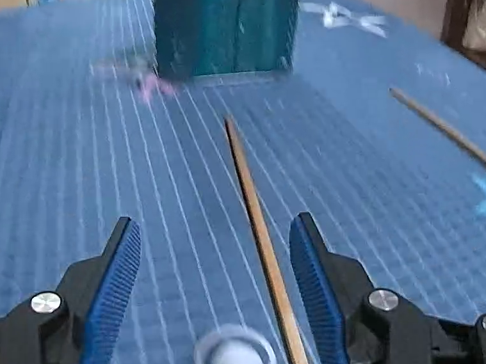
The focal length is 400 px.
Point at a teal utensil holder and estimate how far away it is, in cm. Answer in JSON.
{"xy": [227, 9], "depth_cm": 34.6}
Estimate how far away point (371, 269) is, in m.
0.20
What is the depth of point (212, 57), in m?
0.37
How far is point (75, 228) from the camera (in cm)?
22.3
